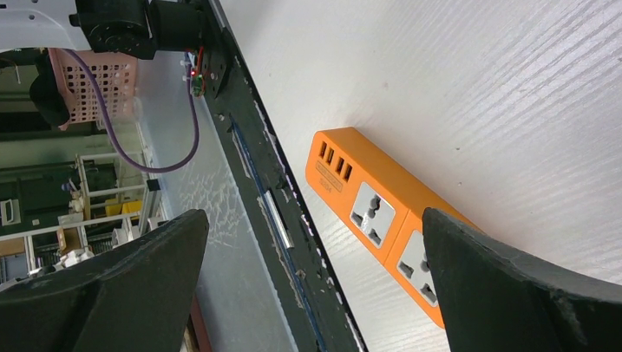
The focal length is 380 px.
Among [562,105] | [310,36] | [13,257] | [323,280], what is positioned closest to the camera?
[562,105]

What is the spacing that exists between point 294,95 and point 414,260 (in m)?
0.201

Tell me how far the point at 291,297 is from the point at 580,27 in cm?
34.6

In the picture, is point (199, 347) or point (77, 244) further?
point (77, 244)

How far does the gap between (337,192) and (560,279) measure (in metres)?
0.197

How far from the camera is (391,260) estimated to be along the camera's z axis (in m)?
0.235

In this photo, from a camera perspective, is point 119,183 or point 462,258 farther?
point 119,183

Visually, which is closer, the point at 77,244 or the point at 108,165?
the point at 77,244

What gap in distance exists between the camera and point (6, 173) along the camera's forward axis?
14.096 ft

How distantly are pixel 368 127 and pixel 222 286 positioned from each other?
1.378 ft

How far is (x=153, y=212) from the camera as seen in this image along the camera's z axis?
91.2 cm

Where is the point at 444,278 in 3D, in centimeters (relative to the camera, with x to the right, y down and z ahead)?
(4.4, 3.4, 12.3)

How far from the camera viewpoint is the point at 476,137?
0.685ft

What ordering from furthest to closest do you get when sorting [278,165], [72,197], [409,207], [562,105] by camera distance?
[72,197] → [278,165] → [409,207] → [562,105]

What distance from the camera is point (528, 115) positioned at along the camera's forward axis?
0.185 m

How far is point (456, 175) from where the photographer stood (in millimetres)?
223

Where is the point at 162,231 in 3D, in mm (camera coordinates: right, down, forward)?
(-46, 17, 116)

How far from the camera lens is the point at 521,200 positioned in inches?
7.60

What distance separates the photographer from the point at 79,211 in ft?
14.208

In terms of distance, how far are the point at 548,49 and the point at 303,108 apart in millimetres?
210

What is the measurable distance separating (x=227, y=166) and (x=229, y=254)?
0.135 metres

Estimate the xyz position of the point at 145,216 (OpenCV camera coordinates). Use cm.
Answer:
(-41.7, 10.2, 94.8)

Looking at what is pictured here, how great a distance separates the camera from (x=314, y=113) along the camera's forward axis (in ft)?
1.094
